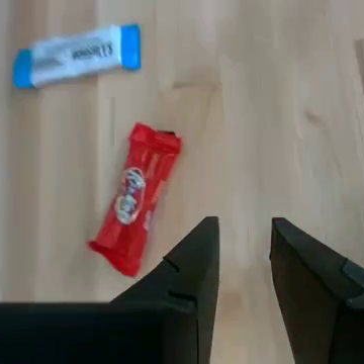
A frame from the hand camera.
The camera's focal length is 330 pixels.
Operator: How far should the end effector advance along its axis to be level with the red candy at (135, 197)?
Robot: 8.8 cm
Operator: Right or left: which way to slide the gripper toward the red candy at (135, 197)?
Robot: Left
